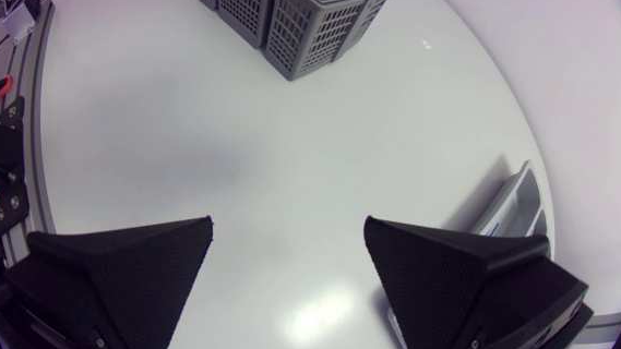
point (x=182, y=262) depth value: 7.5 centimetres
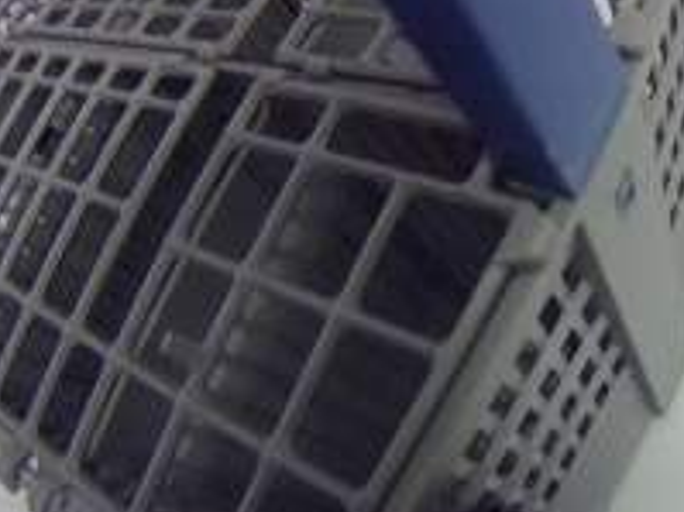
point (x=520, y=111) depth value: 9.1 centimetres
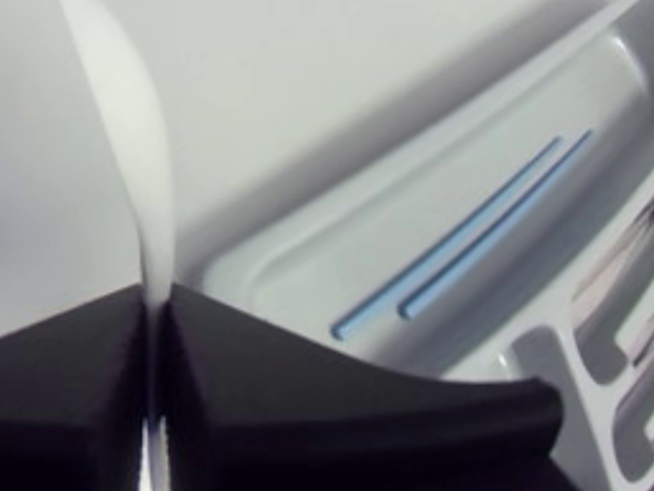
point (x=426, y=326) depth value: 25.9 centimetres
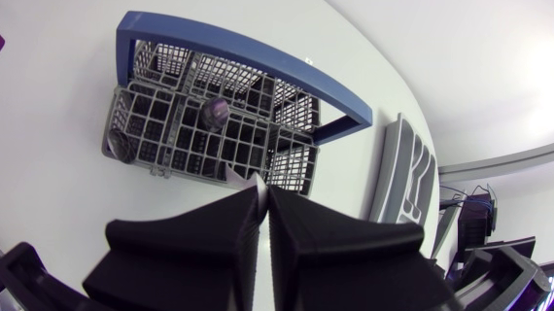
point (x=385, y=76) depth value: 59.8 centimetres
